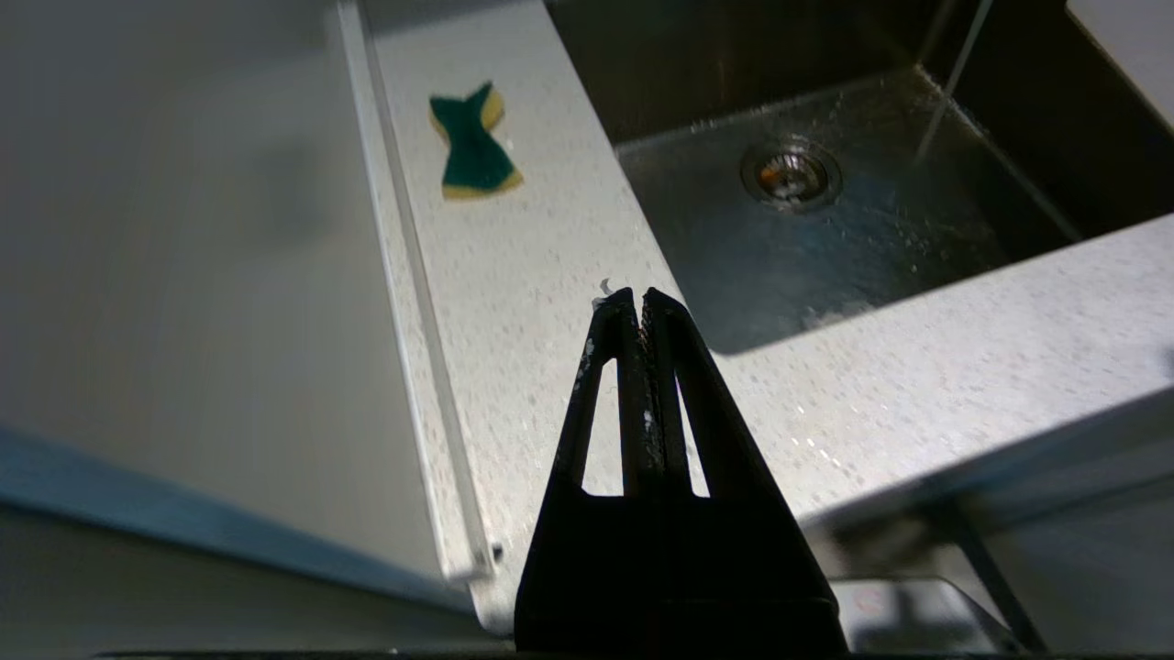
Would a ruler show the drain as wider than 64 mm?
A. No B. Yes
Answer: B. Yes
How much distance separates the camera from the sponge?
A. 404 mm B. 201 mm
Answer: A. 404 mm
